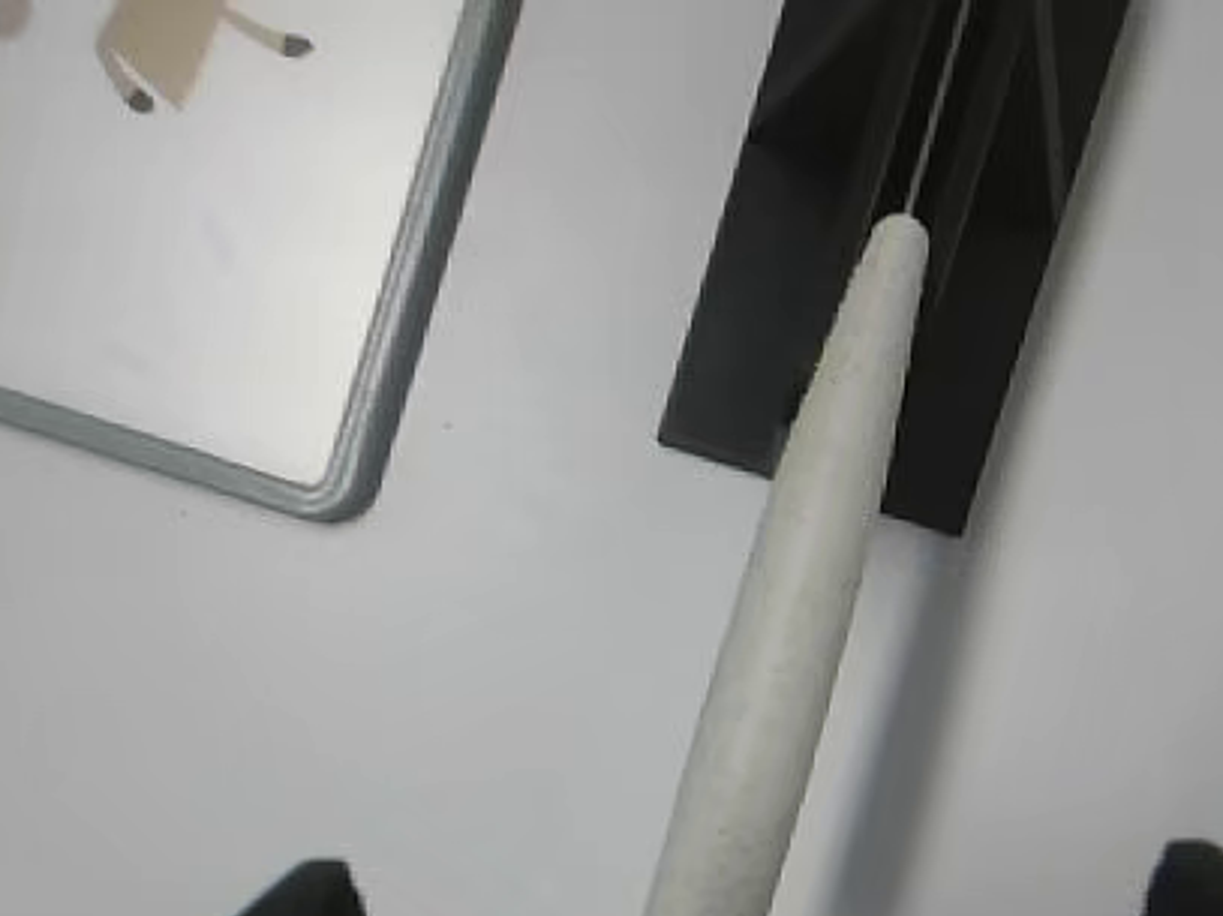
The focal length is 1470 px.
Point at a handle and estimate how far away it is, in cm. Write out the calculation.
Location: (749, 764)
Edges: (737, 605), (844, 636)
Size in pixels = √((844 − 737)² + (636 − 605)²) = 111 px
Real size ≈ 1.7 cm
Distance from the camera = focal length × real size / size in pixels = 1470 × 1.7 / 111 = 22.5 cm
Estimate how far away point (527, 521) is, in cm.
35.9
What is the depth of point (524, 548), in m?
0.36
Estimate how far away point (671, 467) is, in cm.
35.8
